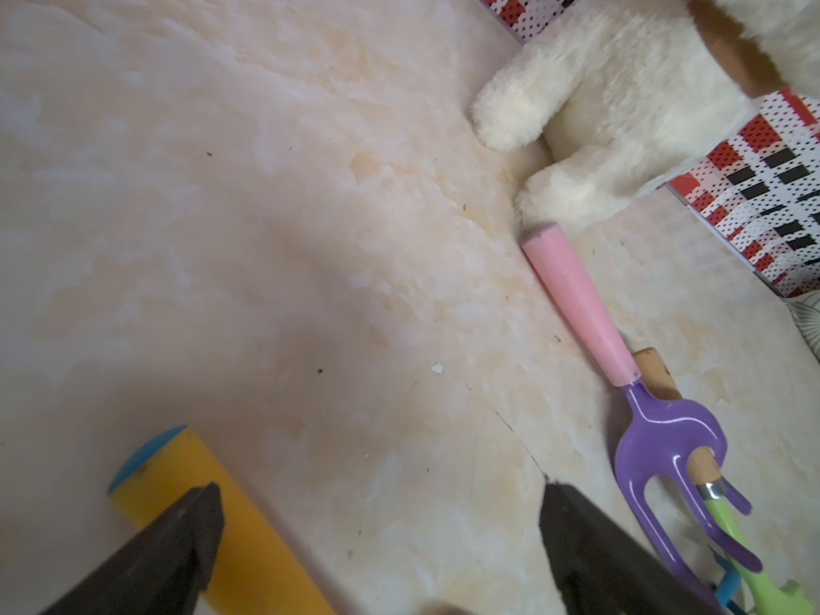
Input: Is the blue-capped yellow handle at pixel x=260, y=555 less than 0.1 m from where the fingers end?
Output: Yes
